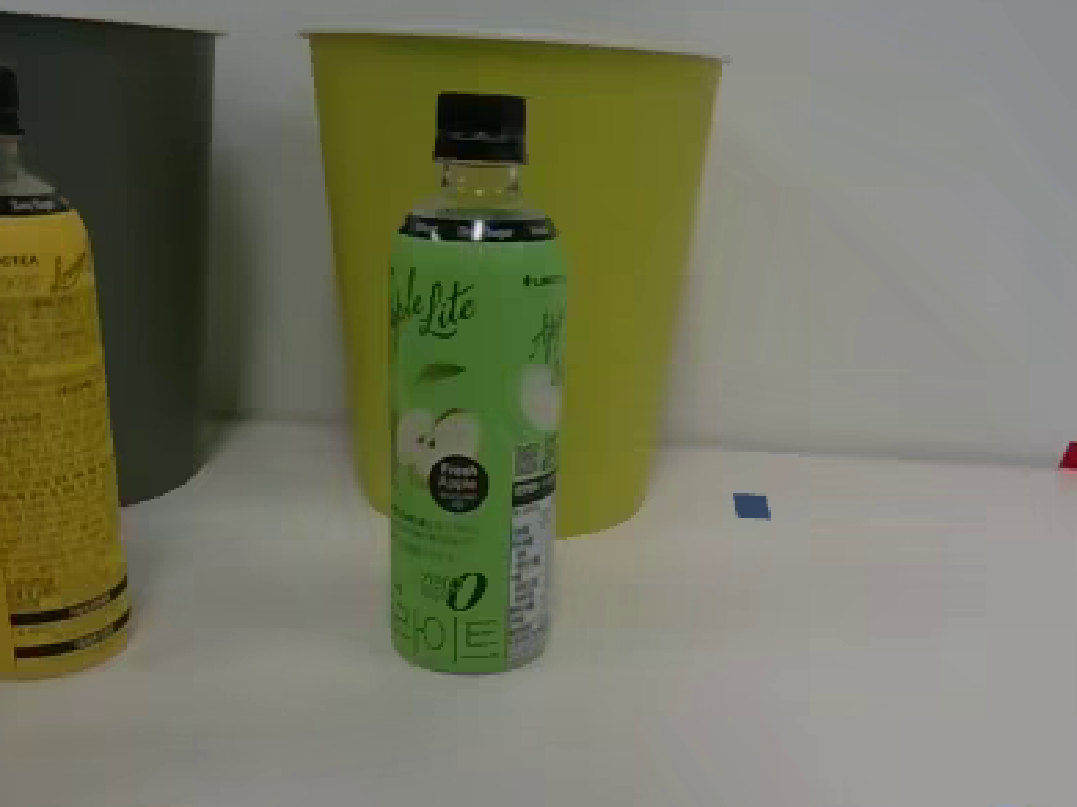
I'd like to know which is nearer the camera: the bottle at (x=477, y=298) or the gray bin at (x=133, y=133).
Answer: bottle
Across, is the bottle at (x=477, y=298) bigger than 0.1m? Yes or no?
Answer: no
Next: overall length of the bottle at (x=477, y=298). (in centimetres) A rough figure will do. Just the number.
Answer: 20
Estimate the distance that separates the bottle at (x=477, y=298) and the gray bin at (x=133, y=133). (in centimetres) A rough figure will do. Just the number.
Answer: 24
